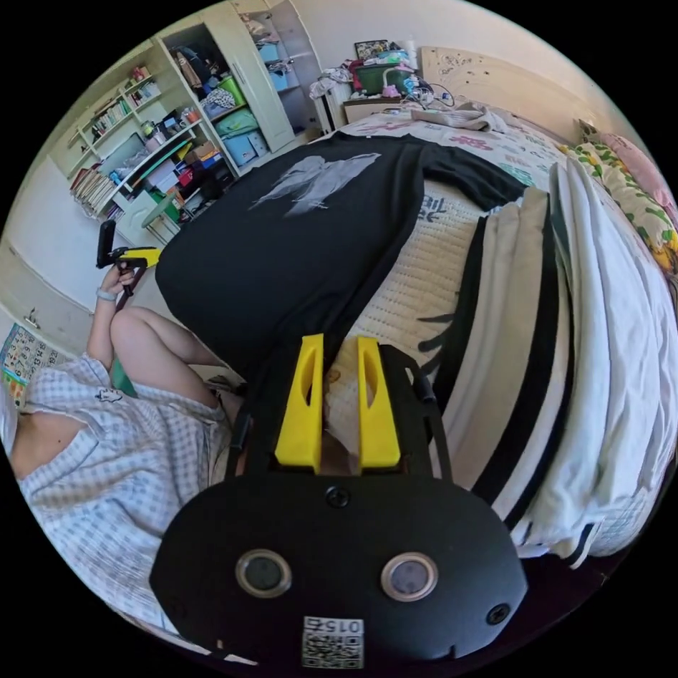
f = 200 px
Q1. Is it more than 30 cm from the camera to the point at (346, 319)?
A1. Nope.

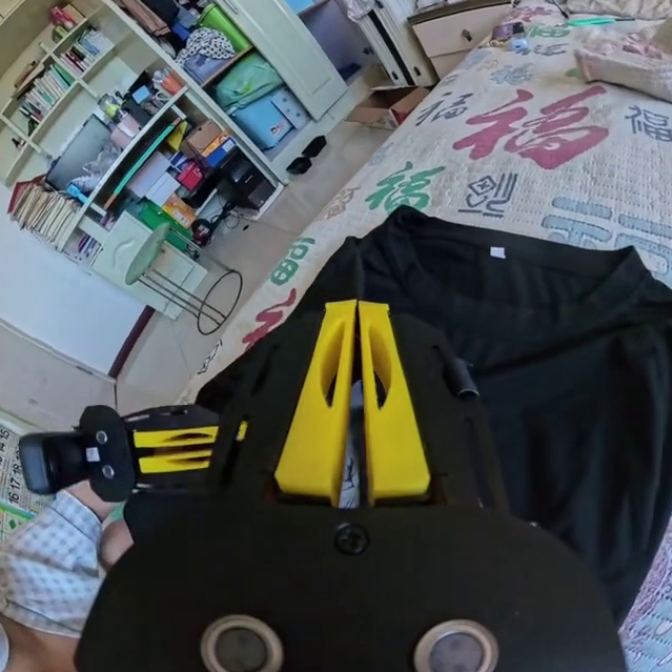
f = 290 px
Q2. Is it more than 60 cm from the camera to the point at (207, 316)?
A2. Yep.

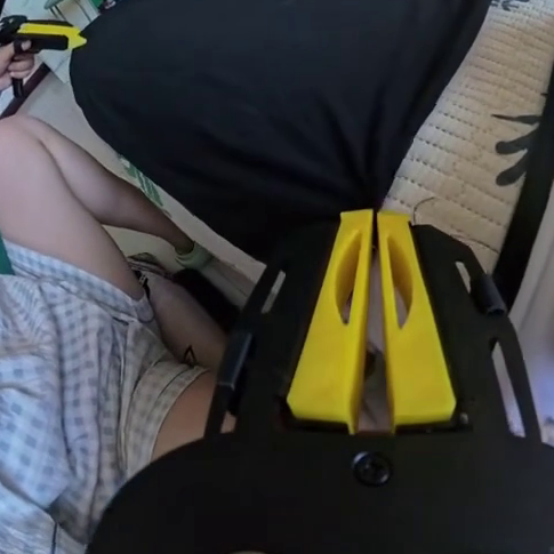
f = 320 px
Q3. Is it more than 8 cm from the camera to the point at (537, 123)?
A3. Yep.

